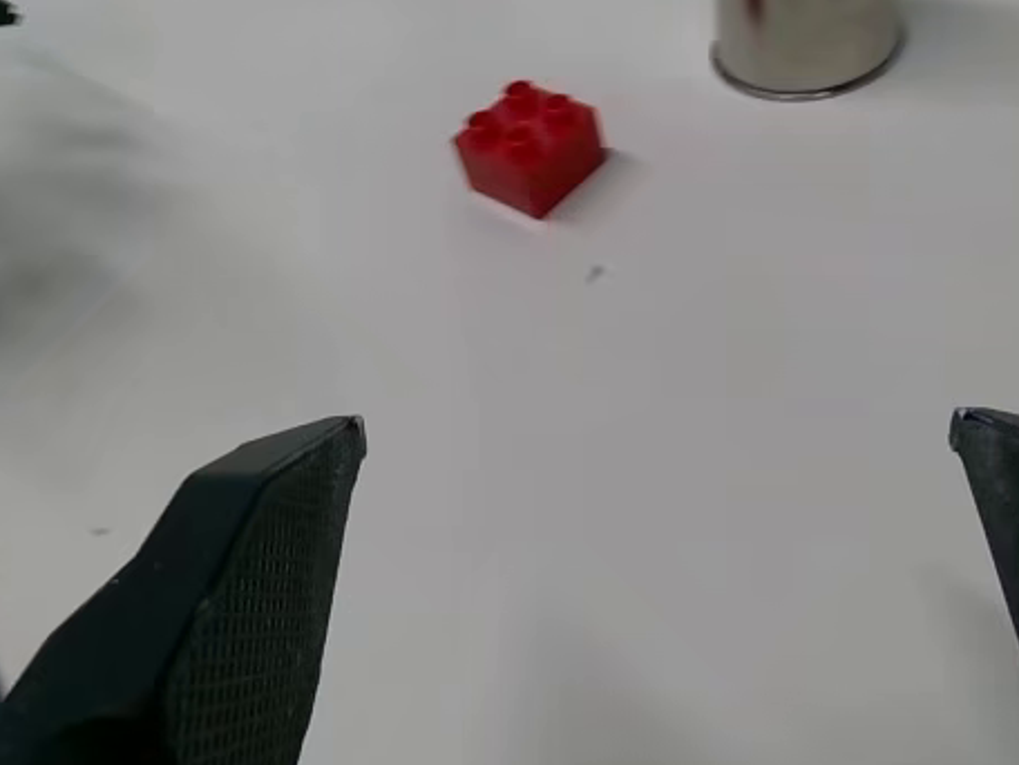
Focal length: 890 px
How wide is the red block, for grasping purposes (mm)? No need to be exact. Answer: 39 mm
